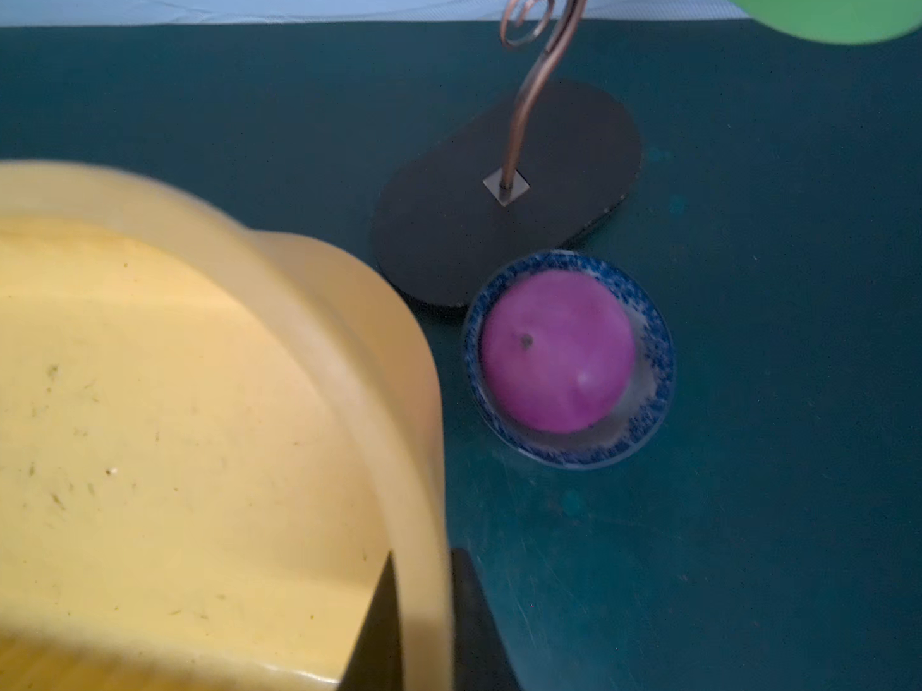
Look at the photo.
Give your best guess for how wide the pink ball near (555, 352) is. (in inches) 3.2 inches
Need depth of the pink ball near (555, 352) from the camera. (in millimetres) 221 millimetres
